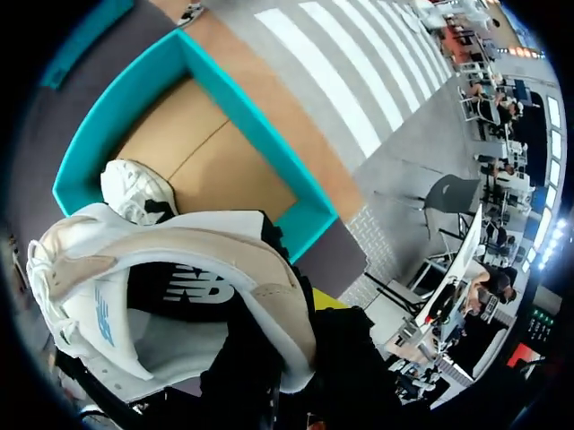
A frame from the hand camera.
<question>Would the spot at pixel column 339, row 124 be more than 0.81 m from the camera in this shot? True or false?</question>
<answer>true</answer>
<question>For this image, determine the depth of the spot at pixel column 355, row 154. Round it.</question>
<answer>Depth: 1.3 m.</answer>
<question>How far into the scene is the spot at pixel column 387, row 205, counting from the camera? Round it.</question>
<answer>The depth is 1.6 m.</answer>
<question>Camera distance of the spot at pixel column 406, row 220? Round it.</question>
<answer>The depth is 1.8 m.</answer>
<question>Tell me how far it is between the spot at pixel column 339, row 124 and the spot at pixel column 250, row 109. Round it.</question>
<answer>1.2 m or so.</answer>
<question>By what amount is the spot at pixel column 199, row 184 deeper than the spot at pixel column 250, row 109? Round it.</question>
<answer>0.1 m.</answer>
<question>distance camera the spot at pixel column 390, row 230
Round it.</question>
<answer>Somewhere near 1.7 m.</answer>
